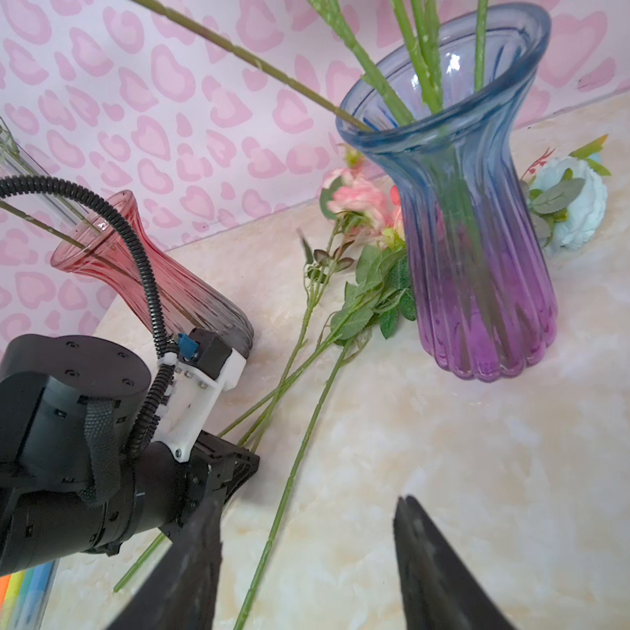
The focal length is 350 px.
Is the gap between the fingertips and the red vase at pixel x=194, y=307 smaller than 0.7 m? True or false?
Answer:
true
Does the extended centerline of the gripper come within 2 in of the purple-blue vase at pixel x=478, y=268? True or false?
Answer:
false
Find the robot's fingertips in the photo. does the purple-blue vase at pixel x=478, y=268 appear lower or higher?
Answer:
higher
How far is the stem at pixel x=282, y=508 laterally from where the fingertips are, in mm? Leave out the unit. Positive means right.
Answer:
-18
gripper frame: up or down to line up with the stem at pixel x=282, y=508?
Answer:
down
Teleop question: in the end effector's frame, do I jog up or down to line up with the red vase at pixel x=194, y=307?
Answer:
down
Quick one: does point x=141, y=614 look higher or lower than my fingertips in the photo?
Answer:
lower
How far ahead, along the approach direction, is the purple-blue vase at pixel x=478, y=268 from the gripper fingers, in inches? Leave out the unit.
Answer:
5.9
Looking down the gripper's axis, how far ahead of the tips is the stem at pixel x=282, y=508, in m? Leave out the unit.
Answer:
0.148
